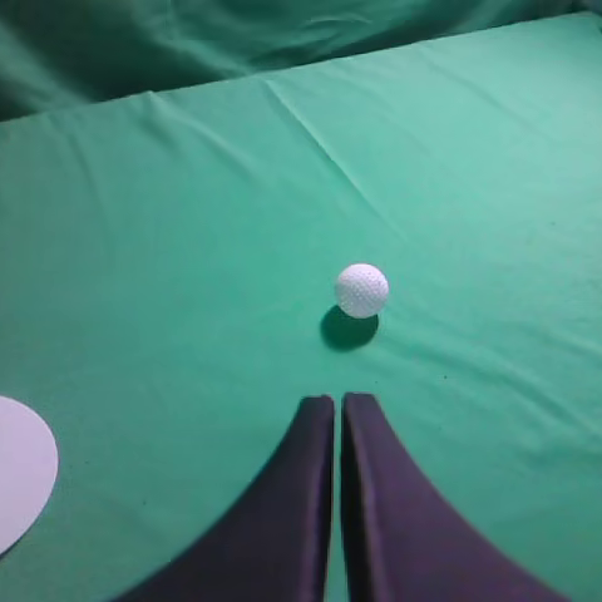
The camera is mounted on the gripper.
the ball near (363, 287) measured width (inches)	1.5
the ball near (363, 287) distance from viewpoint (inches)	17.1
